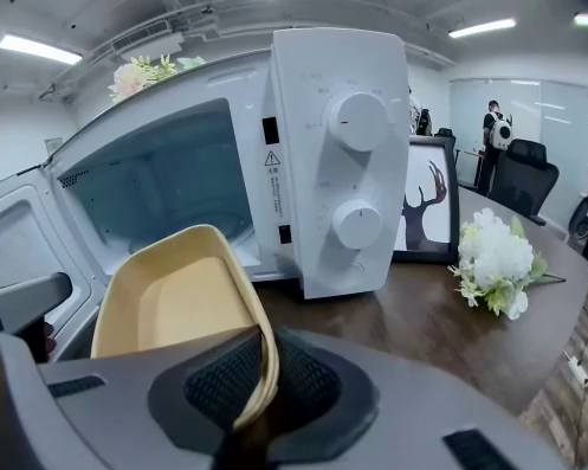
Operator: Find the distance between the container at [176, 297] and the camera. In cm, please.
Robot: approx. 14.1 centimetres
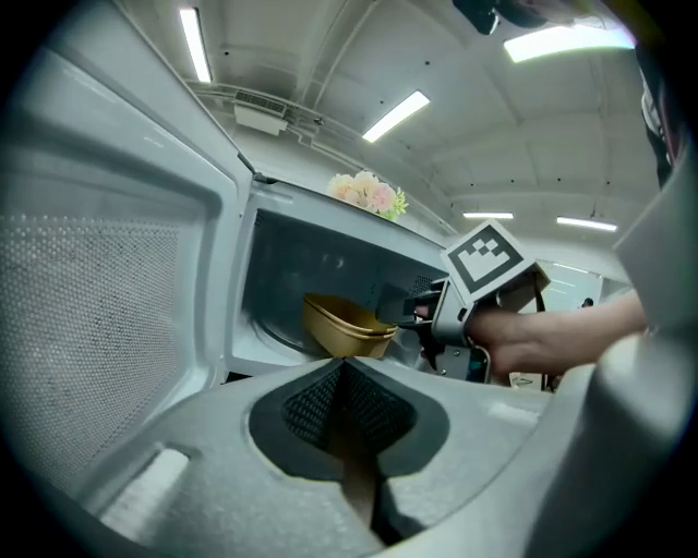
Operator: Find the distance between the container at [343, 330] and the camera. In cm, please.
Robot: approx. 20.8 centimetres
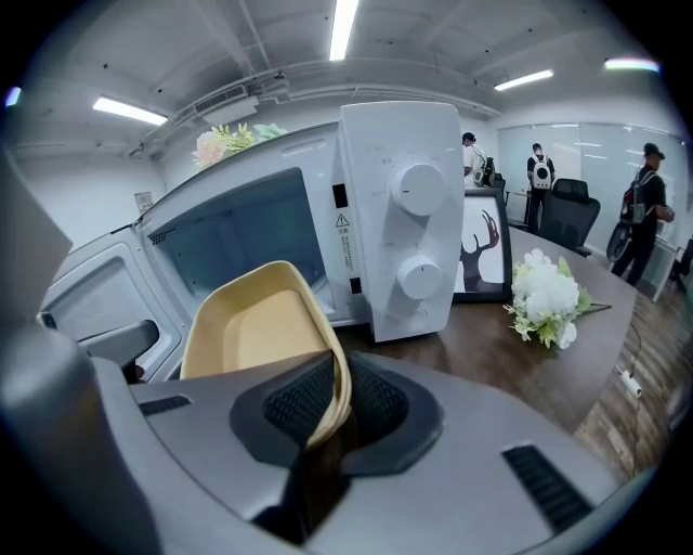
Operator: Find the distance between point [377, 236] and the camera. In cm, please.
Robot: approx. 13.8 centimetres
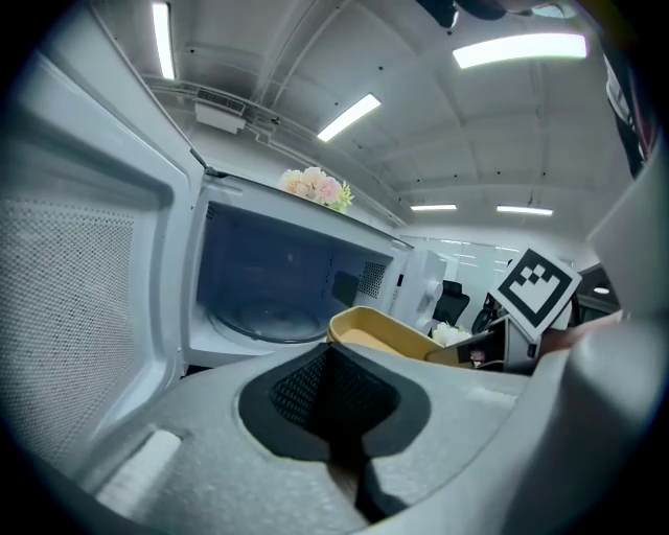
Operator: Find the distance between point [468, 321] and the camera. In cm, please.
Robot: approx. 328.6 centimetres
